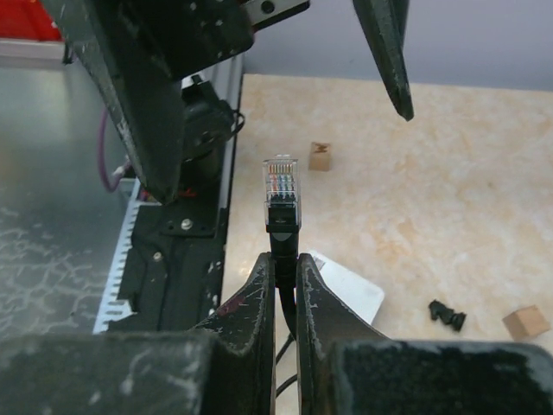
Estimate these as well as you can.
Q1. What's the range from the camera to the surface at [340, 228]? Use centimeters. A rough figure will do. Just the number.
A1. 50

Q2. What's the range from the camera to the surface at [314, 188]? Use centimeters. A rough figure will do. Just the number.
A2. 54

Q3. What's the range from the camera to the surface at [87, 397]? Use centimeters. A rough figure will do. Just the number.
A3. 3

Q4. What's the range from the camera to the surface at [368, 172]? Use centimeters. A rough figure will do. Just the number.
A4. 56

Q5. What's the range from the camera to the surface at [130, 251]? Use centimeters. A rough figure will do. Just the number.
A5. 46

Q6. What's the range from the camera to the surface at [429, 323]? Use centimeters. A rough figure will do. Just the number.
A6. 43

